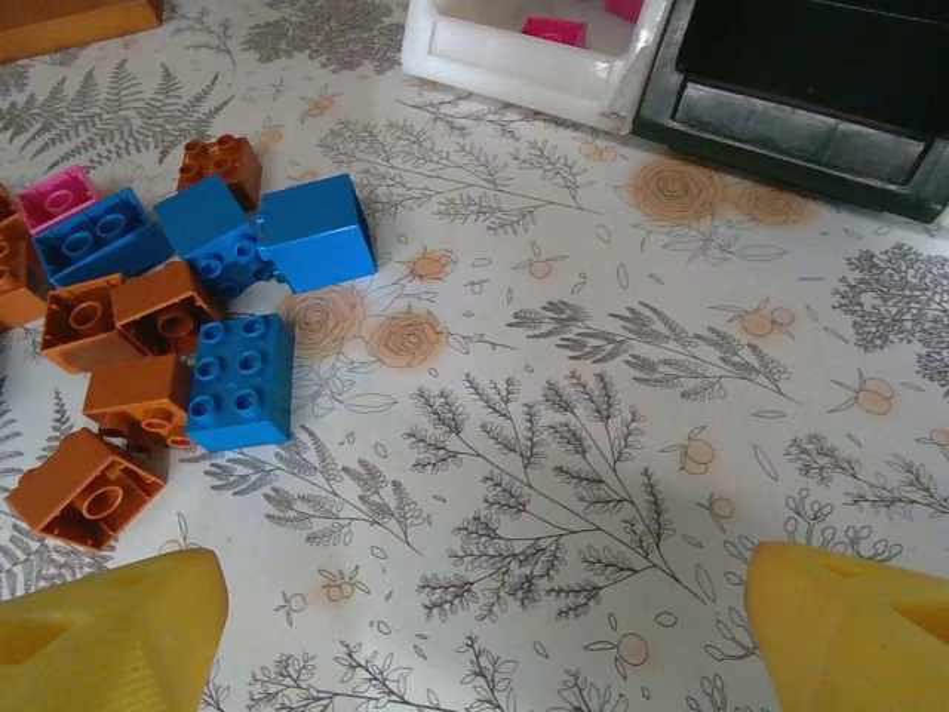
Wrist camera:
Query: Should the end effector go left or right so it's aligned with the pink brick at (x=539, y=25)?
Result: right
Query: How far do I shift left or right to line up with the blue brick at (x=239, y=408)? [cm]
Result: left by 8.6
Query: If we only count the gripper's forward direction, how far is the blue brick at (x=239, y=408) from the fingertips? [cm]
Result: 11.1
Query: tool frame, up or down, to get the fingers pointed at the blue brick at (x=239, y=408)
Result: down
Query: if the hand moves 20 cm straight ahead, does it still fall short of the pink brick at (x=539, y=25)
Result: yes
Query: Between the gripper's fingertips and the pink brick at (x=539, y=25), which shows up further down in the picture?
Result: the gripper's fingertips
